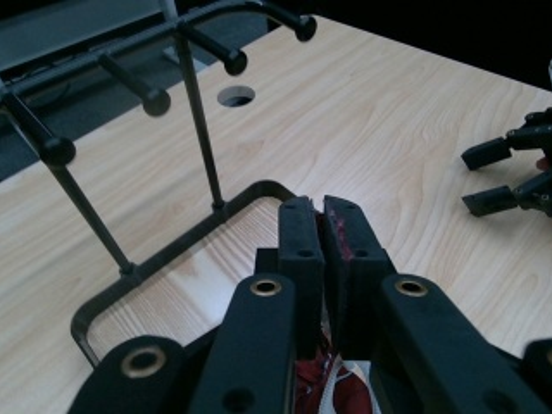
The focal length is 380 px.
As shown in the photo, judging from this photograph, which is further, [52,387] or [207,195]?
[207,195]

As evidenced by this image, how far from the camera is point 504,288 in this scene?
29.4cm

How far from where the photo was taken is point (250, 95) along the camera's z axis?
48.3 cm

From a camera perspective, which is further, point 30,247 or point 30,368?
point 30,247

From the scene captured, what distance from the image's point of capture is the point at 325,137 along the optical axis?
1.387 ft

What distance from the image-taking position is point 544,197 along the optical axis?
0.916ft

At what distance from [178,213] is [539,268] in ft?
1.047

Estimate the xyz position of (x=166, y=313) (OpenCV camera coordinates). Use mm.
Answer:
(-84, 81, 286)

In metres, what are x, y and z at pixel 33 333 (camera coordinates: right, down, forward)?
(-0.188, 0.098, 0.290)

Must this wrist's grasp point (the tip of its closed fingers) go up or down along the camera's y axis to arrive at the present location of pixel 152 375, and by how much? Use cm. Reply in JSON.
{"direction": "down", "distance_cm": 1.6}

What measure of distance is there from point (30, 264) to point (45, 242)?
0.025m

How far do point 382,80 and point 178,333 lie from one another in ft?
1.308

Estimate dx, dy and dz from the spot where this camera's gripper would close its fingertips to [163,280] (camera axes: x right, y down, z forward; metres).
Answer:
(-0.102, 0.052, 0.191)

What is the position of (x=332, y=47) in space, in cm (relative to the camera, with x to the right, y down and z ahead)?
(8.3, -23.6, 55.2)

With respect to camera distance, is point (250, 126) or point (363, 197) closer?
point (363, 197)

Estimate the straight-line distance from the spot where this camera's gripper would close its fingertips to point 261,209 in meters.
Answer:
0.235

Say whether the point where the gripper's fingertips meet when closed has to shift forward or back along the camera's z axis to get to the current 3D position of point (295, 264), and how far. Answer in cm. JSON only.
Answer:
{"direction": "back", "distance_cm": 3.5}

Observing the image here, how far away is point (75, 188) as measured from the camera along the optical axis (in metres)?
0.213

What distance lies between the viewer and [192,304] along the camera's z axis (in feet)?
0.951

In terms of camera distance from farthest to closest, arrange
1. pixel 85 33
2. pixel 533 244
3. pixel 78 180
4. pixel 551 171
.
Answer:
1. pixel 85 33
2. pixel 78 180
3. pixel 533 244
4. pixel 551 171

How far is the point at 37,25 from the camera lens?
1.324 m

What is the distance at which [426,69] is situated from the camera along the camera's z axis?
50.1 cm

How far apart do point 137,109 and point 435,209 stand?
37.1 centimetres

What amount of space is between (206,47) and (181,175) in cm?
22.4

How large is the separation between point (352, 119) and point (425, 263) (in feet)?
0.655

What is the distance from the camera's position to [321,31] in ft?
1.915

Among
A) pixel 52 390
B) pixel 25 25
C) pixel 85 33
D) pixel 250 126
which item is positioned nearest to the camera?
pixel 52 390
